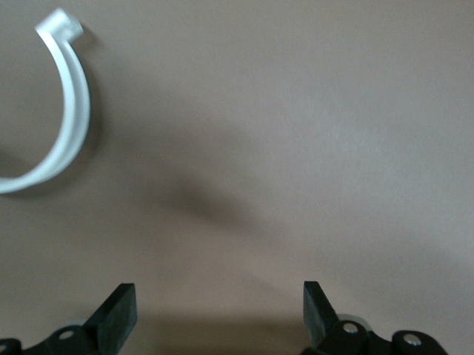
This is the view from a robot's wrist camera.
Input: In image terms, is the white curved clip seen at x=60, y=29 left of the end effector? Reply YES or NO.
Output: YES
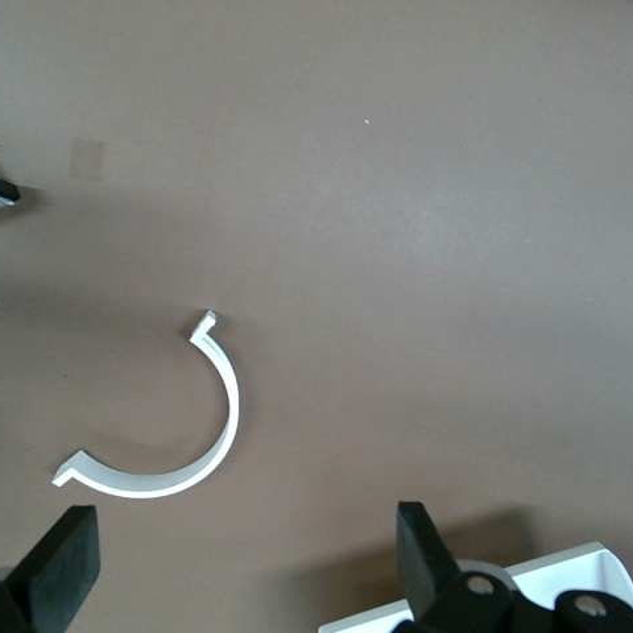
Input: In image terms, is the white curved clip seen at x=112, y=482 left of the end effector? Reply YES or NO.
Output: YES
